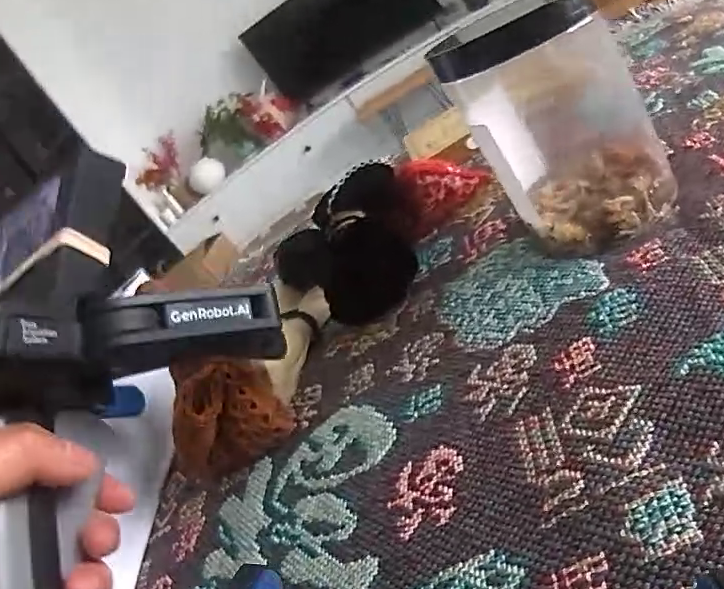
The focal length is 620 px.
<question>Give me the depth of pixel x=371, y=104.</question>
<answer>Around 2803 mm.</answer>
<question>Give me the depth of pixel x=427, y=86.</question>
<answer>Around 2813 mm.</answer>
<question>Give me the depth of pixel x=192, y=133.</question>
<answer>Around 3229 mm.</answer>
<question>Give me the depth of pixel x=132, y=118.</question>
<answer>Around 3176 mm.</answer>
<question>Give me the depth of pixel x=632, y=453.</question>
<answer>Around 177 mm.</answer>
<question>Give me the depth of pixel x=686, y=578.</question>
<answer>Around 133 mm.</answer>
